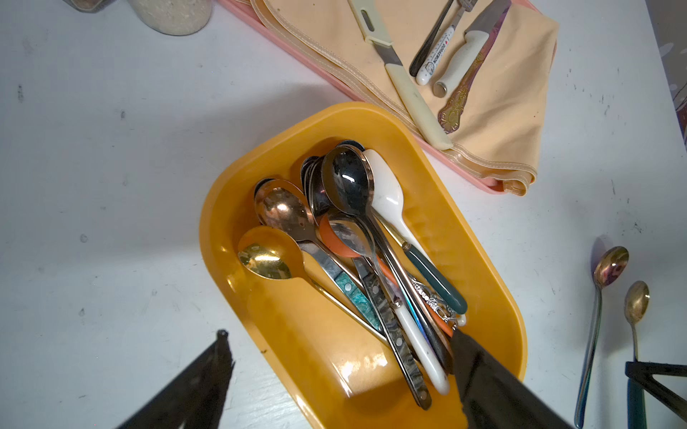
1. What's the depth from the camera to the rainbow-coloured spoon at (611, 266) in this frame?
0.309 m
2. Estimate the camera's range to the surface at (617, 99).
0.386 m
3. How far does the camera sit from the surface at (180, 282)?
0.189 m
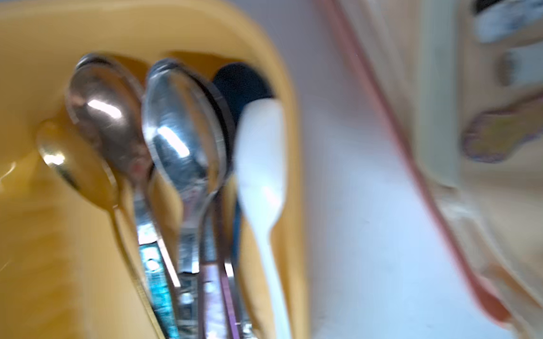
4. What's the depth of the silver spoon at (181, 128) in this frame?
0.150 m
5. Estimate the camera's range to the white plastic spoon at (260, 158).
0.142 m
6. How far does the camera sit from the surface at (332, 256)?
0.183 m
